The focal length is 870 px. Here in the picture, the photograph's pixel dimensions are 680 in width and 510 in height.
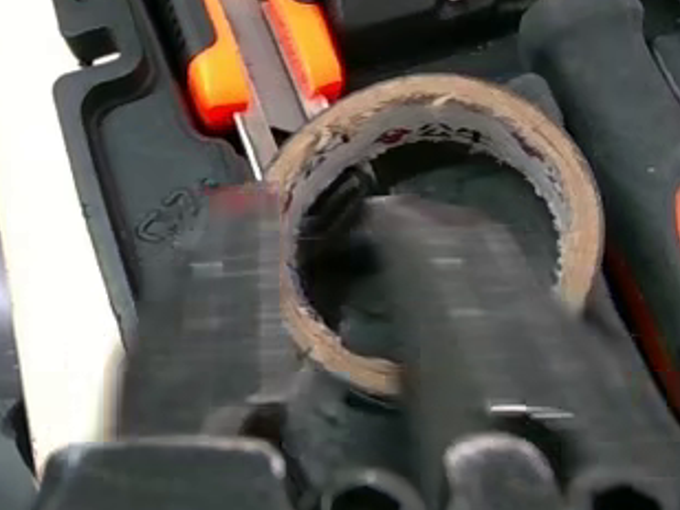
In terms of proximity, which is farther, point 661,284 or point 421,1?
point 421,1

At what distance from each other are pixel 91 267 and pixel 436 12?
0.278 ft

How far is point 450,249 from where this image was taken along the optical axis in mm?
100

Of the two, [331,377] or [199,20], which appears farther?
[199,20]

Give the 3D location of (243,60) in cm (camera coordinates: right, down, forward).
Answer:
(-1.9, -3.8, 16.6)

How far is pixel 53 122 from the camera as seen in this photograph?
177 mm

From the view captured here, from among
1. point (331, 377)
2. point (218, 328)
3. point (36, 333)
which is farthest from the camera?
point (36, 333)

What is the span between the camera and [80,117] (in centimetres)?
15.1

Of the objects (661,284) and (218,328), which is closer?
(218,328)

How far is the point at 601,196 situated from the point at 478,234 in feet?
0.191

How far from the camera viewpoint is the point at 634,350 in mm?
141

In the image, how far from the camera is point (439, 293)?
0.092 meters

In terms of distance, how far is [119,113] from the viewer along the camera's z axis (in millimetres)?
156

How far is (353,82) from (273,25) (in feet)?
0.065

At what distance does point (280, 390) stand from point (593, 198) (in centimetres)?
6.9

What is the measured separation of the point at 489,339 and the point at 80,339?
0.321 ft

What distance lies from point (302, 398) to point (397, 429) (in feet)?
0.049

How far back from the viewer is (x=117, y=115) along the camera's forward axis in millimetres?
156

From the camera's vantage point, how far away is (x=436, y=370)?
84 millimetres

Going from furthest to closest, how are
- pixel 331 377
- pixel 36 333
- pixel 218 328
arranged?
pixel 36 333 → pixel 331 377 → pixel 218 328

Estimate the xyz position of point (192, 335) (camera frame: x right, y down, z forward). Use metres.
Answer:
(-0.014, 0.007, 0.082)

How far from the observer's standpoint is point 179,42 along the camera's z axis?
0.164m

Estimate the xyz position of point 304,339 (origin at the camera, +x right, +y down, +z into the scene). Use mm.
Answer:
(-5, 12, 128)
